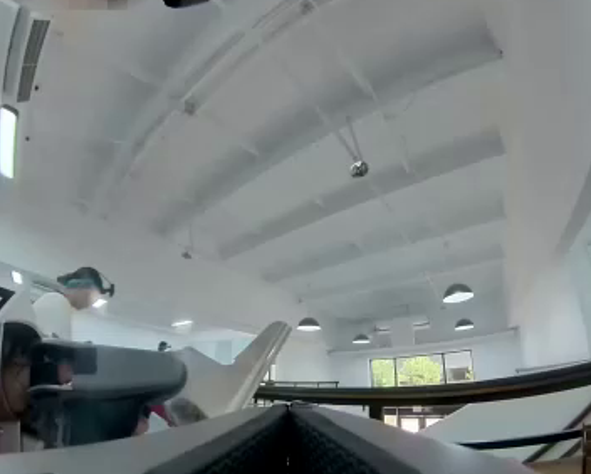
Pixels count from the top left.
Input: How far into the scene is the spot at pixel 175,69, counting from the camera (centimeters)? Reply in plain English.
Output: The range from the camera to the spot at pixel 175,69 is 212.2 cm.
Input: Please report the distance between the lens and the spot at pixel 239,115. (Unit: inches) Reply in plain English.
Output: From the viewpoint of this photo, the spot at pixel 239,115 is 107.7 in away.
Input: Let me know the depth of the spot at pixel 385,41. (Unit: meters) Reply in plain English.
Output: Measured from the camera, the spot at pixel 385,41 is 2.089 m away.
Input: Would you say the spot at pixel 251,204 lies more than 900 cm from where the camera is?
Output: no
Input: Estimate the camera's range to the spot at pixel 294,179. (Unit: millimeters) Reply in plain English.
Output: The estimated depth of the spot at pixel 294,179 from the camera is 3669 mm.
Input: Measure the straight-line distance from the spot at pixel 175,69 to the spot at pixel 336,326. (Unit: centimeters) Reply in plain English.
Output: Measured point to point, the spot at pixel 175,69 and the spot at pixel 336,326 are 633.5 cm apart.
